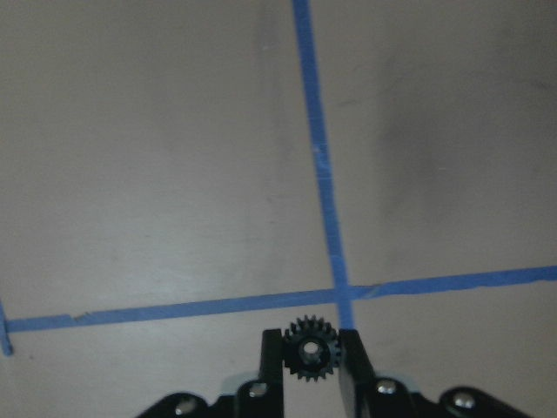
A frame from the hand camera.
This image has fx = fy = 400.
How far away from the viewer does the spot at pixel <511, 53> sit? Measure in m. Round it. Depth: 0.23 m.
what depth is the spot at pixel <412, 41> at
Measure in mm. Estimated at 231 mm.
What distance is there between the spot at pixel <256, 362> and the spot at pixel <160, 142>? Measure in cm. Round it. Looks like 16 cm.
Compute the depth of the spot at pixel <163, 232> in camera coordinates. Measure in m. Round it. That's 0.27 m.
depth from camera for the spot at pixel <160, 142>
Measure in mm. About 254 mm from the camera.
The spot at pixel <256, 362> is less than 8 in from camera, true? No
